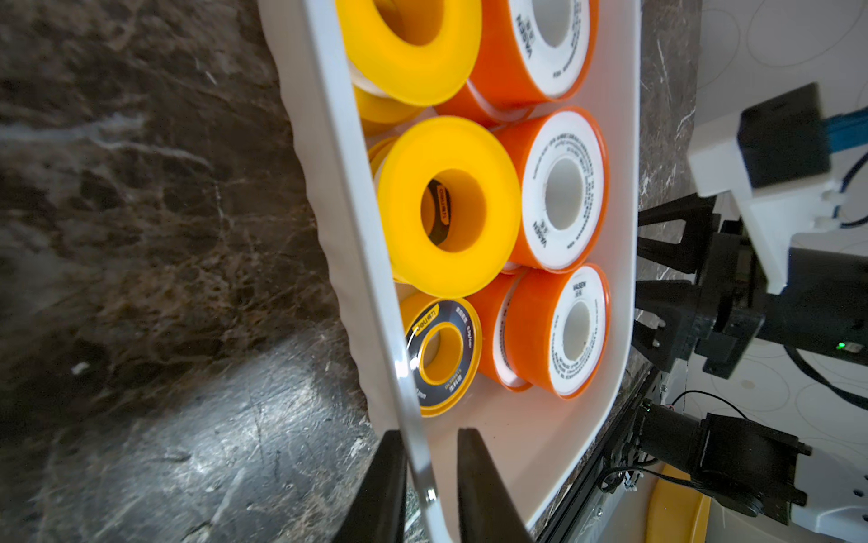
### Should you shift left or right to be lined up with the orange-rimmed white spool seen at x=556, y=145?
Right for the orange-rimmed white spool seen at x=556, y=145.

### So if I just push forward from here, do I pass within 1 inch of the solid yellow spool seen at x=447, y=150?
nope

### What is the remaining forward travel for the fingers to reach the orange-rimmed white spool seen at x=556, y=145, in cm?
That'd be 8.1 centimetres.

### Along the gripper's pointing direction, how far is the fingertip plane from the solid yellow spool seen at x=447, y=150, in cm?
4.7 centimetres.

